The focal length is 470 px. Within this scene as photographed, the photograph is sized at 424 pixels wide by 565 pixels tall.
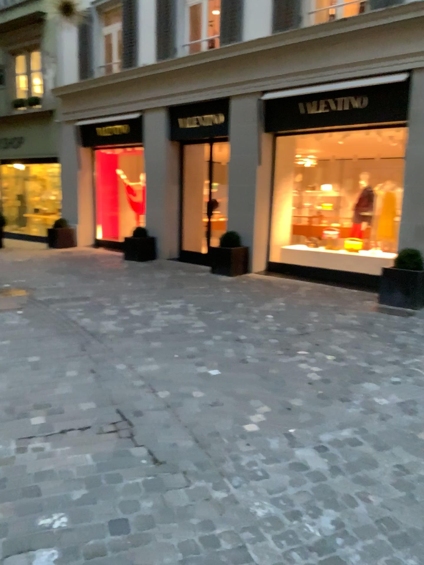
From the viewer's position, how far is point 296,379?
3.56 meters

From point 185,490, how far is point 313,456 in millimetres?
720

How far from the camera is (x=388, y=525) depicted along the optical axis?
1.98 metres

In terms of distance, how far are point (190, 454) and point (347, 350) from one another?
222cm

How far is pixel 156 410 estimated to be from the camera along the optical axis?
301cm

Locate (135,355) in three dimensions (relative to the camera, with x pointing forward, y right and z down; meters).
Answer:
(4.05, -0.66, 0.68)

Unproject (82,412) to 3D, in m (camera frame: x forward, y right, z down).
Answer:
(2.93, -0.80, 0.85)

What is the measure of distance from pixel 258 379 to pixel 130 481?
1.52 meters

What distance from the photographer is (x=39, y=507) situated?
202 centimetres

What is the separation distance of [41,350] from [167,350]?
3.54 ft

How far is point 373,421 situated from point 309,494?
3.01 feet

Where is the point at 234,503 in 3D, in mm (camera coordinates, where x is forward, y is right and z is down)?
(2098, 102, 1009)

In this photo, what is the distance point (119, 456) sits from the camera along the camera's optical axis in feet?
8.02

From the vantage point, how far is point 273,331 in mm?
4848

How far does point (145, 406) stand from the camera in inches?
121

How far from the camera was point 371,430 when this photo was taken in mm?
2783

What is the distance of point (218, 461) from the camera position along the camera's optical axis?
2434mm
